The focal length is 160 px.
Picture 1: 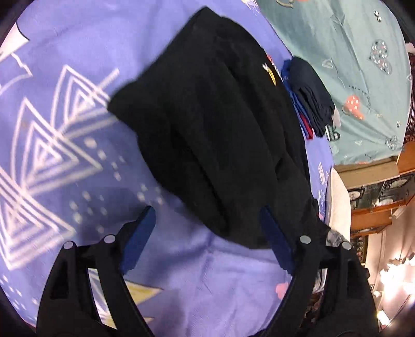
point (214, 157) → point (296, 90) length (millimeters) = 337
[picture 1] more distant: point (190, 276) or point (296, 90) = point (296, 90)
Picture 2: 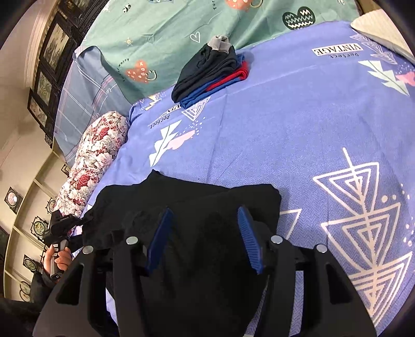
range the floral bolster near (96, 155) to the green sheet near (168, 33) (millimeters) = 644
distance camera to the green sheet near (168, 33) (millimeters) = 467
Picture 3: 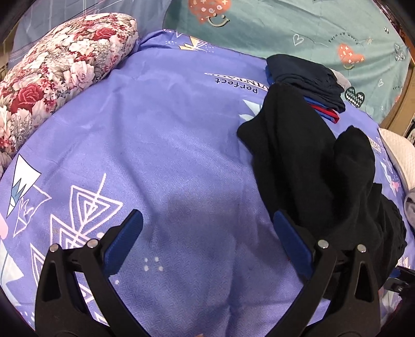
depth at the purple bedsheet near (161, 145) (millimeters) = 211
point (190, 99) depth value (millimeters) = 284
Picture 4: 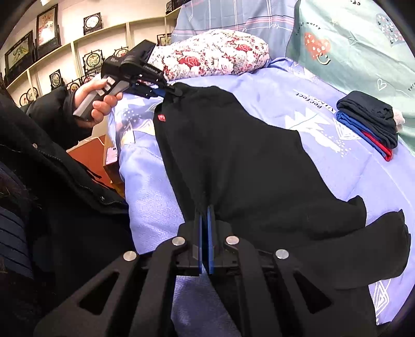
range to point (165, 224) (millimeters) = 150
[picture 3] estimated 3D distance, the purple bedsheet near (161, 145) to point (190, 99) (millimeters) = 126
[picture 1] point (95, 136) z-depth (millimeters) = 100
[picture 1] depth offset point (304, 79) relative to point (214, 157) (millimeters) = 169
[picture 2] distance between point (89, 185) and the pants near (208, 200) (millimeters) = 658
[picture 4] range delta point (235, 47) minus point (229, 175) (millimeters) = 370
